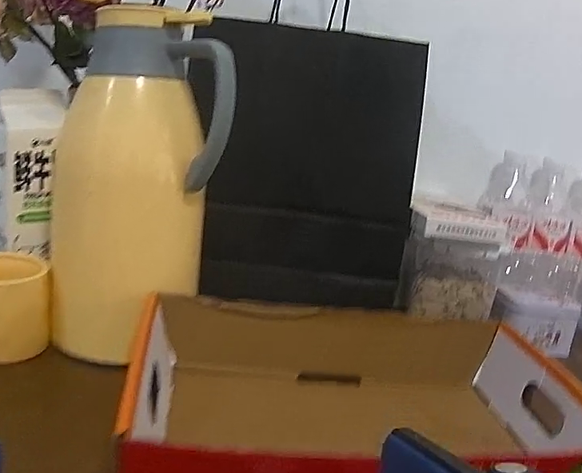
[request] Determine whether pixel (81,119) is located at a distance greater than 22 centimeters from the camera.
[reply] Yes.
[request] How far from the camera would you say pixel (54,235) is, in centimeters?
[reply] Approx. 49.3 centimeters.
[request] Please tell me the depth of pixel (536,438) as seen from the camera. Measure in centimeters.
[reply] Approx. 43.6 centimeters.
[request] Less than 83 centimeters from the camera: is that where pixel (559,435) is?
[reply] Yes.
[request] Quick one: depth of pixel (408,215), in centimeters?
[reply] Approx. 63.9 centimeters.
